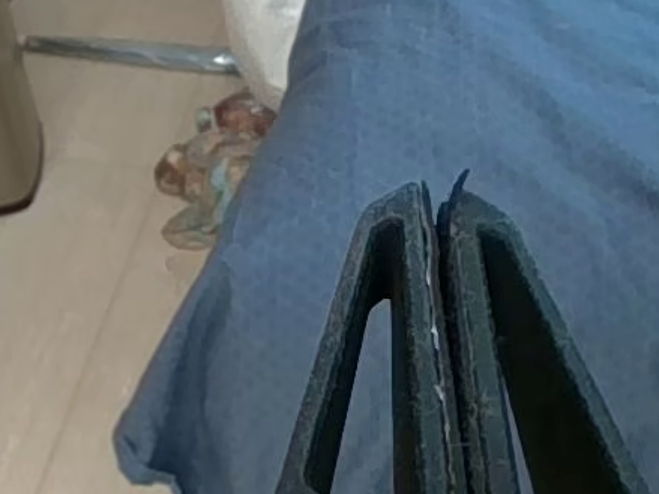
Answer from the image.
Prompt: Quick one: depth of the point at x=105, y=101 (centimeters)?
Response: Its depth is about 151.8 cm.

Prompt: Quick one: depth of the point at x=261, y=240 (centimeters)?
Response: Its depth is about 45.2 cm.

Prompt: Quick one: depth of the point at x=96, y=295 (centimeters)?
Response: Its depth is about 125.9 cm.

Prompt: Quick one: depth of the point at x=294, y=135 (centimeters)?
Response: Its depth is about 48.9 cm.

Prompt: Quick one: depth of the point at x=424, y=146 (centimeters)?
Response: Its depth is about 44.8 cm.

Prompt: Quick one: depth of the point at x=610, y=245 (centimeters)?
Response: Its depth is about 41.4 cm.

